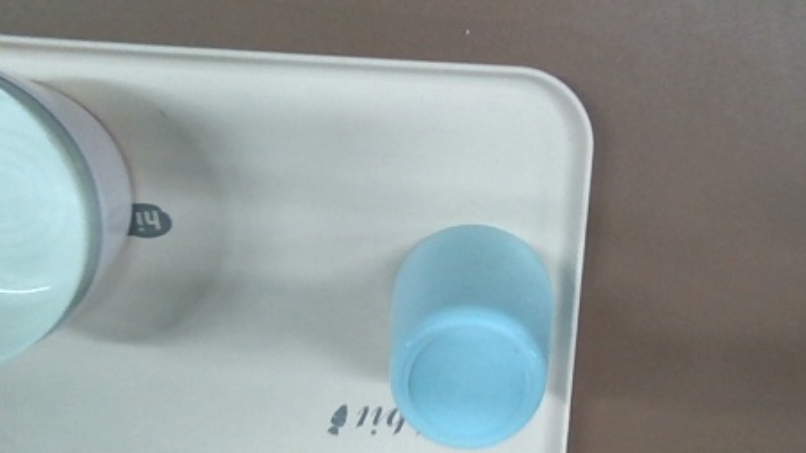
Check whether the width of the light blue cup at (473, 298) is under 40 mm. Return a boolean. false
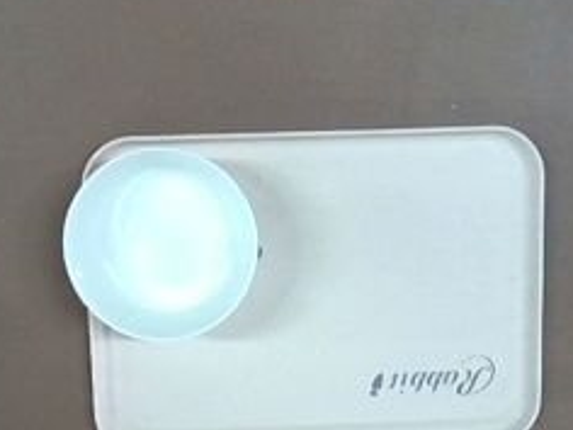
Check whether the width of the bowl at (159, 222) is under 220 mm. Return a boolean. true
